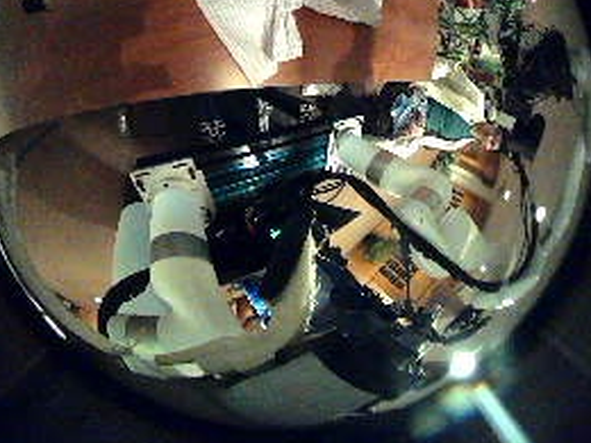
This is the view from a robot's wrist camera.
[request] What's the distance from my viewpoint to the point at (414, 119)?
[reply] About 0.790 m.
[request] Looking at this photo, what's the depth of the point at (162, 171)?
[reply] About 0.263 m.
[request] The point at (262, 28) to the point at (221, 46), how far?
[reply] About 0.065 m.
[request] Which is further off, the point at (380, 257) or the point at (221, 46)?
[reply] The point at (380, 257).
